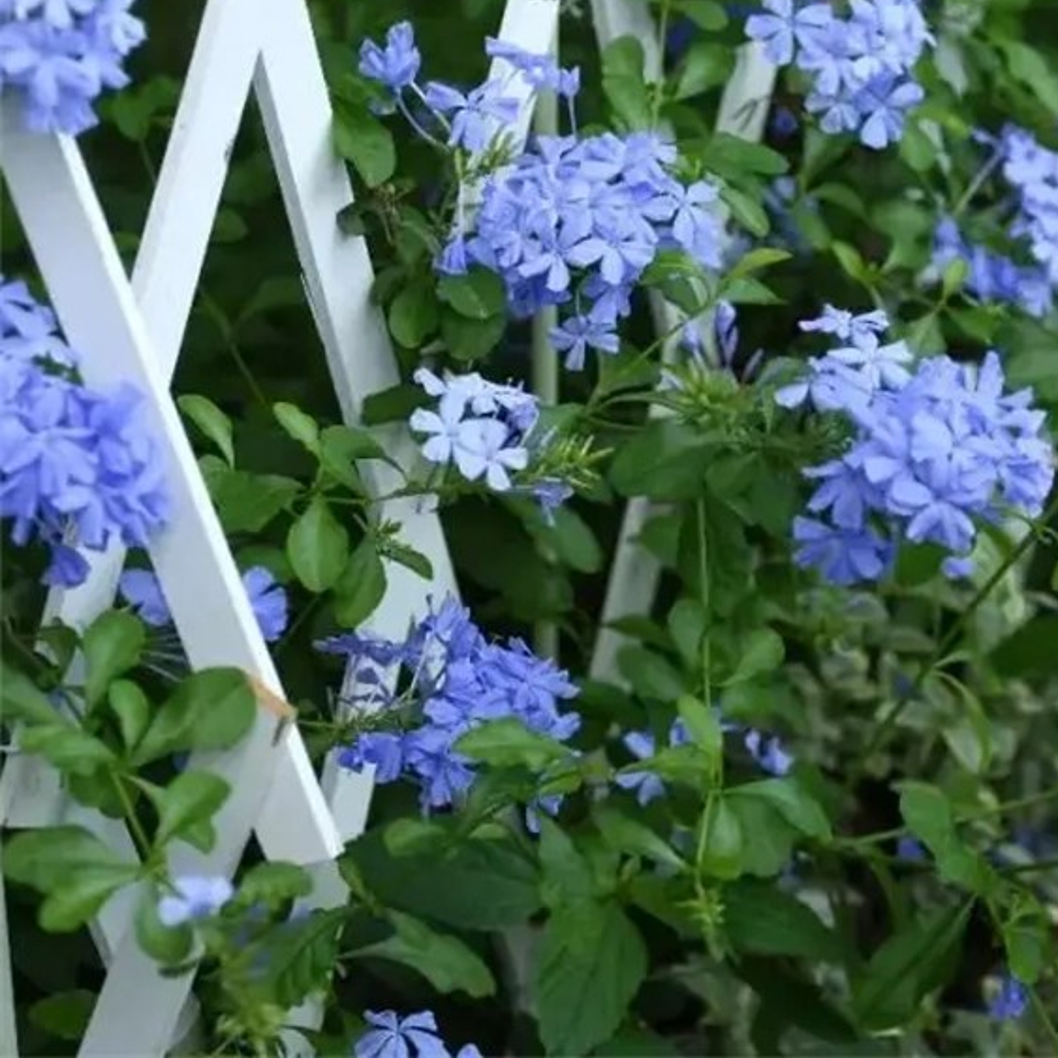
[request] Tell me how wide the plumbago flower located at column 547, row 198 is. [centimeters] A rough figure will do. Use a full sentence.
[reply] In reality, the plumbago flower located at column 547, row 198 is 15 centimeters wide.
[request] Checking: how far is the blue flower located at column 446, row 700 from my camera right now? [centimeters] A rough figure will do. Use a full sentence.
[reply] From where the picture was taken, the blue flower located at column 446, row 700 is about 147 centimeters away.
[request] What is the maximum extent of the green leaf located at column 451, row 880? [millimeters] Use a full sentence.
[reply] The object referred to as the green leaf located at column 451, row 880 is roughly 86 millimeters long.
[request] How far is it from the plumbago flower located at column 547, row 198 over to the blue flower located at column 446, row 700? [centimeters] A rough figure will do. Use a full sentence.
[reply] Measured point to point, the plumbago flower located at column 547, row 198 and the blue flower located at column 446, row 700 are 22 centimeters apart.
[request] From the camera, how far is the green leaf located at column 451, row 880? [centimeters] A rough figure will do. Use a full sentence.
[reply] The distance from the camera to the green leaf located at column 451, row 880 is 149 centimeters.
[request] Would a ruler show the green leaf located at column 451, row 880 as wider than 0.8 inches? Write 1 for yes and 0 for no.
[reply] 1
